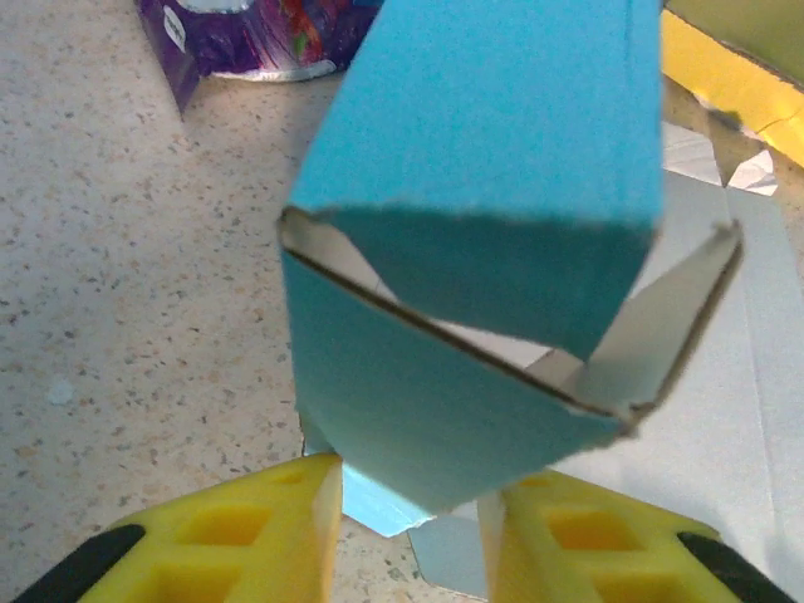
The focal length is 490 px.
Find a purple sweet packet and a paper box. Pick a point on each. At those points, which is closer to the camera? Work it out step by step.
Purple sweet packet: at (258, 40), depth: about 20.4 cm
Paper box: at (475, 204), depth: about 4.7 cm
Comparison: 4.7 < 20.4
Closer: paper box
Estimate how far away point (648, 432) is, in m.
0.176
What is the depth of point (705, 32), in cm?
26.1
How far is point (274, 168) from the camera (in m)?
0.208
